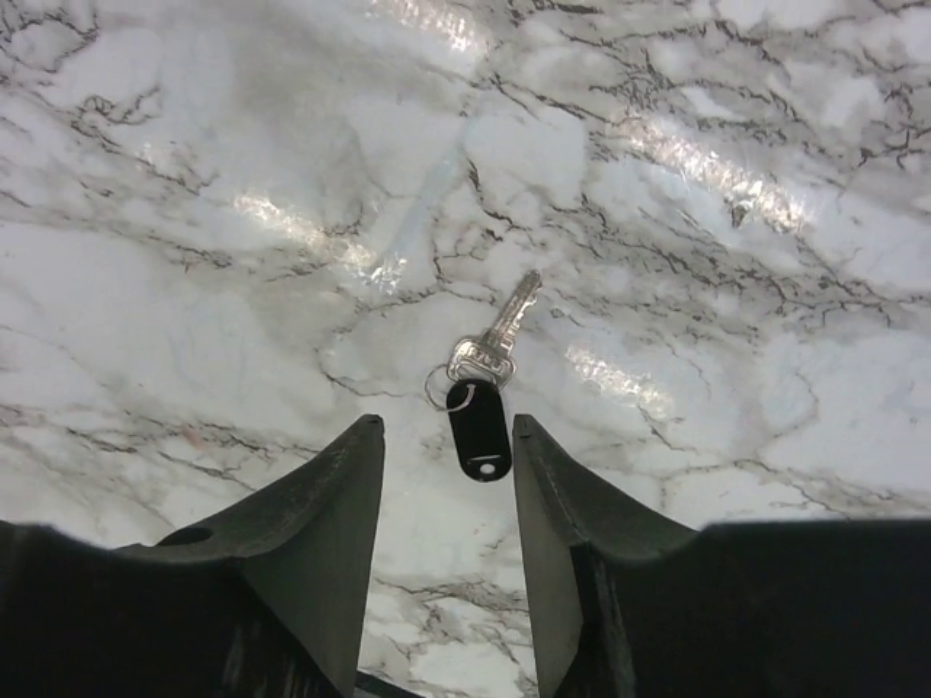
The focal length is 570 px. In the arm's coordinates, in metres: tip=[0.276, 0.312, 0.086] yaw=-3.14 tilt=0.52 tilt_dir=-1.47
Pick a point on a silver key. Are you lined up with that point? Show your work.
Silver key: at (480, 356)
Where the gripper would land: (463, 336)
Gap right in the picture: about 0.006 m
Gap up in the picture: about -0.009 m
Picture right, in the arm's axes = (cos(yaw), sin(yaw)) = (cos(-3.14), sin(-3.14)) = (-1.000, -0.002)
Picture up, in the arm's axes = (-sin(yaw), cos(yaw)) = (0.002, -1.000)
Move = gap right * picture right + gap up * picture up = 0.006 * (-1.000, -0.002) + (-0.009) * (0.002, -1.000) = (-0.006, 0.009) m
Goal = tip + move = (0.276, 0.312) + (-0.006, 0.009) = (0.270, 0.321) m
Distance to move = sqrt((-0.006)^2 + 0.009^2) = 0.011 m
Lined up (within 0.02 m)? 0.011 < 0.02, so yes
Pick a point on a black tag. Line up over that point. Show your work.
Black tag: at (480, 422)
Where the gripper would land: (463, 336)
Gap right in the picture: about 0.006 m
Gap up in the picture: about -0.036 m
Picture right, in the arm's axes = (cos(yaw), sin(yaw)) = (cos(-3.14), sin(-3.14)) = (-1.000, -0.002)
Picture up, in the arm's axes = (-sin(yaw), cos(yaw)) = (0.002, -1.000)
Move = gap right * picture right + gap up * picture up = 0.006 * (-1.000, -0.002) + (-0.036) * (0.002, -1.000) = (-0.006, 0.036) m
Goal = tip + move = (0.276, 0.312) + (-0.006, 0.036) = (0.270, 0.348) m
Distance to move = sqrt((-0.006)^2 + 0.036^2) = 0.036 m
Lined up before moving (within 0.02 m)? 0.036 >= 0.02, so no
